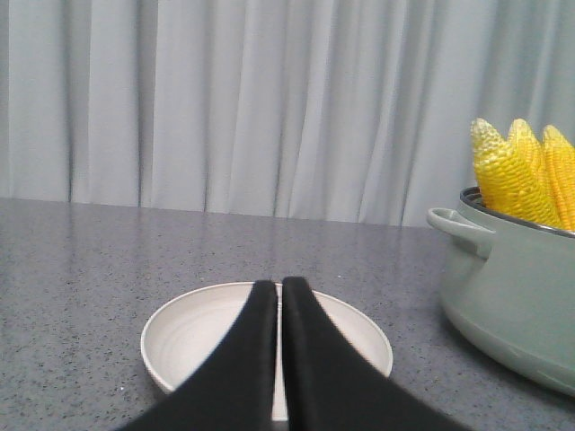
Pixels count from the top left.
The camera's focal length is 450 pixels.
The gripper must shift which way to line up with the white plate at (186, 328), left or right? My answer: left.
How far would the fingers have to move in a straight line to touch the corn at (512, 192) in centimetres? The gap is 31.6 centimeters.
How far must I translate sideways so my jaws align with the pale green electric pot at (508, 285) in centimetres? That's 18.2 centimeters to the right.
vertical offset of the white plate at (186, 328) from the tool axis in the end effector's frame in centimetres? Jog 16.7 centimeters down.
fingertips to the white plate at (186, 328), forward component along the tool axis only in centimetres? About 20.7 centimeters, forward only.
